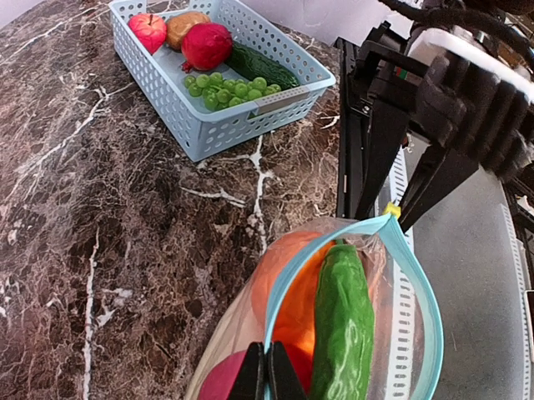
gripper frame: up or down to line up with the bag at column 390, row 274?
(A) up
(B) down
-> (B)
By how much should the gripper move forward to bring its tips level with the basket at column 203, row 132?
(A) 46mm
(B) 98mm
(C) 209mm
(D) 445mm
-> (C)
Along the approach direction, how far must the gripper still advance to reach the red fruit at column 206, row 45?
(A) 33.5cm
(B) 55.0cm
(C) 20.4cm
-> (A)
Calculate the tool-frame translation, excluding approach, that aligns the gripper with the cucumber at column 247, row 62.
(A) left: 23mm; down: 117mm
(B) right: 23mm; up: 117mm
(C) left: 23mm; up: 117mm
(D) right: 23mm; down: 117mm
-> (C)
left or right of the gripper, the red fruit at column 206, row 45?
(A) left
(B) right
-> (A)
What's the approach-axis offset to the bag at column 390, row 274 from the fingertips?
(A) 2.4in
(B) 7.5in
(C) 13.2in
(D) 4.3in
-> (B)
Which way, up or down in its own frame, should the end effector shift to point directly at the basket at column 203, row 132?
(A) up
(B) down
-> (A)
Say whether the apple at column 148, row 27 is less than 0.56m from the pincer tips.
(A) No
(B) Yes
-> (B)
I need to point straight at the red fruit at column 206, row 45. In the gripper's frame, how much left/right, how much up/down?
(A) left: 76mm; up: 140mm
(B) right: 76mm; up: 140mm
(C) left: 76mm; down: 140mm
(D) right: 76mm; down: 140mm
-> (A)
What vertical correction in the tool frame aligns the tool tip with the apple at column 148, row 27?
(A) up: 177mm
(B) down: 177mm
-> (A)
